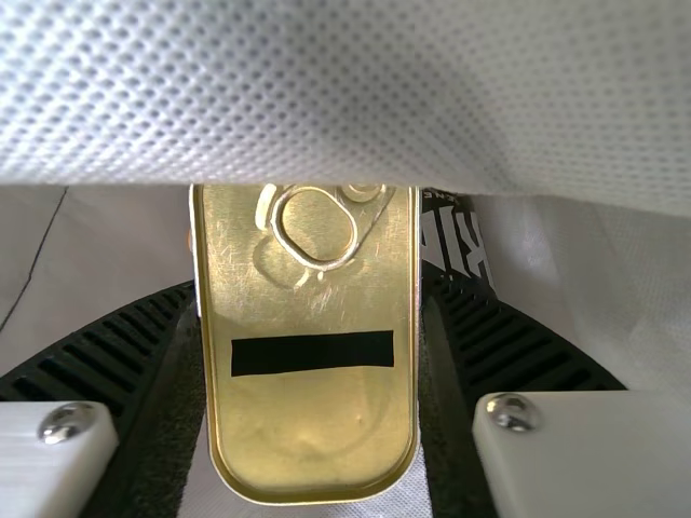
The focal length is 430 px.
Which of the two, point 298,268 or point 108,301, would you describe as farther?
point 108,301

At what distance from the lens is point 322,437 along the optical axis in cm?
10.6

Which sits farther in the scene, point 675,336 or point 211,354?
point 675,336

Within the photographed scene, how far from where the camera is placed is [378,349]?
0.106m

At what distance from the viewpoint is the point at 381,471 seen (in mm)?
107

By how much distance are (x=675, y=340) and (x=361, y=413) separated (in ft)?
0.585

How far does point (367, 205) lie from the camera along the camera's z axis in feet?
0.338

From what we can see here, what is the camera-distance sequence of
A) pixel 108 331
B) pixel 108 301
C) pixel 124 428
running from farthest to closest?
pixel 108 301
pixel 108 331
pixel 124 428

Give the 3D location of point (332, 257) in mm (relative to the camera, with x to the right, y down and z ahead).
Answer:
(-3, 0, 104)

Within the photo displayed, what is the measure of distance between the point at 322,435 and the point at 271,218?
0.055 metres

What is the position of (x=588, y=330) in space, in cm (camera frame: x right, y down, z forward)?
(12.1, 3.6, 21.0)

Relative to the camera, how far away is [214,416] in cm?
10.4

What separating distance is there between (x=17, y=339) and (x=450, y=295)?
0.254 metres

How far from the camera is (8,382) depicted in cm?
7.4

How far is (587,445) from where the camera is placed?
57mm

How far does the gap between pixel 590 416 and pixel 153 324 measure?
8.7 centimetres

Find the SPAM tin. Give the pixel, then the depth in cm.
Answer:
(313, 420), 10.5 cm

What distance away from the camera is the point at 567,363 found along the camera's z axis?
79 millimetres
